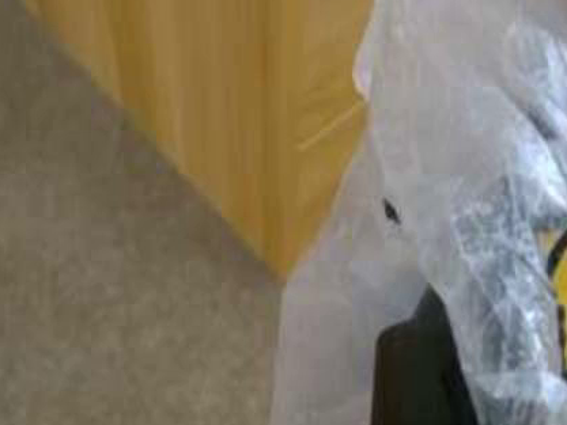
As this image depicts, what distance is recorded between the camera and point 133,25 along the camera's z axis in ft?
1.857

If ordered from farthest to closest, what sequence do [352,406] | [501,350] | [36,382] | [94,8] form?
1. [94,8]
2. [36,382]
3. [352,406]
4. [501,350]

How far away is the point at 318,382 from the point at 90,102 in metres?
0.528

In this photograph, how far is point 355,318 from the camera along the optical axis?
157mm

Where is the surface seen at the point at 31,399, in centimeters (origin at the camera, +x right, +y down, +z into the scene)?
(-16.5, 9.5, 47.4)

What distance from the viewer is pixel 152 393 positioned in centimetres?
47.5

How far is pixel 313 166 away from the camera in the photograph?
497mm

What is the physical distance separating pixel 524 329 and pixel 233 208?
0.455 meters

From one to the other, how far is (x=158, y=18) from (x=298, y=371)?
395 mm

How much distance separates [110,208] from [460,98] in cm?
48.3

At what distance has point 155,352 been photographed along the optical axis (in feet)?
1.623

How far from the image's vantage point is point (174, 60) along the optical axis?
0.535m

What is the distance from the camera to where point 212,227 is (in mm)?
565

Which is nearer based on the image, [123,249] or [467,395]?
[467,395]

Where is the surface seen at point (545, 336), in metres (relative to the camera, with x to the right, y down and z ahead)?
(0.042, 0.014, 0.100)

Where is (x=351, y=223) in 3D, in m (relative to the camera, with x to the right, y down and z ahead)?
(0.017, 0.002, 0.164)

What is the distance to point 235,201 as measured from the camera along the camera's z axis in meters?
0.541

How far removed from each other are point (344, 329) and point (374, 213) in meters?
0.022

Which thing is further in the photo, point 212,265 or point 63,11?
point 63,11

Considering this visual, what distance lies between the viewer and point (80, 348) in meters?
0.497

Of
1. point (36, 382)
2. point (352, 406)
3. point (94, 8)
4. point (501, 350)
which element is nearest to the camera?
point (501, 350)

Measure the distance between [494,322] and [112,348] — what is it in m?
0.427
